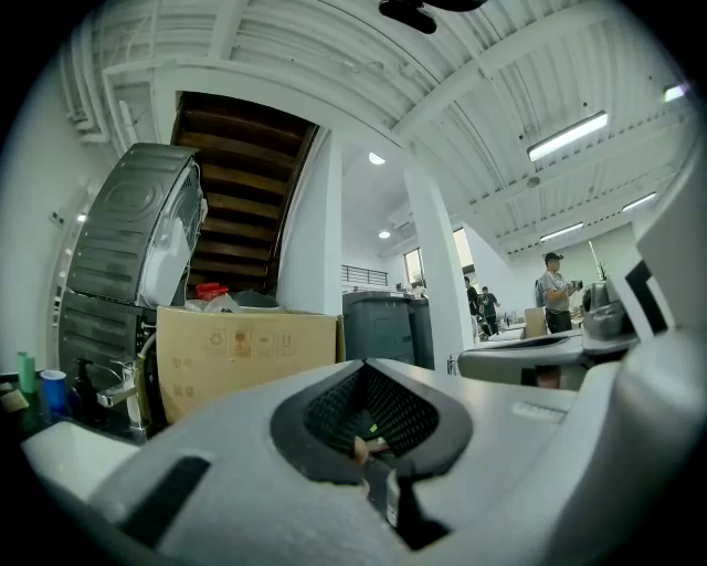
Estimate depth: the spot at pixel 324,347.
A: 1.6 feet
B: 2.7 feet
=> A
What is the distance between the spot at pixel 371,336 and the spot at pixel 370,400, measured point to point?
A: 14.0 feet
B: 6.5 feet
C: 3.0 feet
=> C
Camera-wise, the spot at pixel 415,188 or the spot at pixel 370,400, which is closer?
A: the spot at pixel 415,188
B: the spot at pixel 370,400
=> B
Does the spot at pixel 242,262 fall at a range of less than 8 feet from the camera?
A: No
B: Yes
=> B
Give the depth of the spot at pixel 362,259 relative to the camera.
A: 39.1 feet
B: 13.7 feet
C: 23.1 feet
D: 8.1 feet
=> C
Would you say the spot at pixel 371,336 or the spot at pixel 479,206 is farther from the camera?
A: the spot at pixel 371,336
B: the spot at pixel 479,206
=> B
